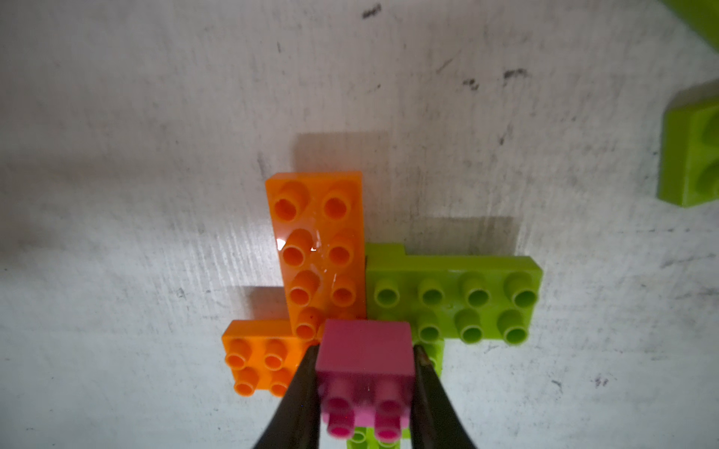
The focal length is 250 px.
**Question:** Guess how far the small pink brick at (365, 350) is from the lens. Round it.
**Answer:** About 0.09 m.

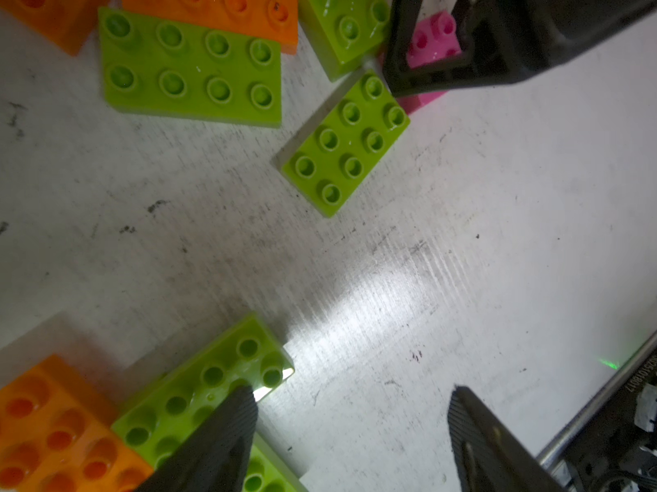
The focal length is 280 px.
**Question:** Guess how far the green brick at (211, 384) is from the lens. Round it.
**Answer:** About 0.12 m.

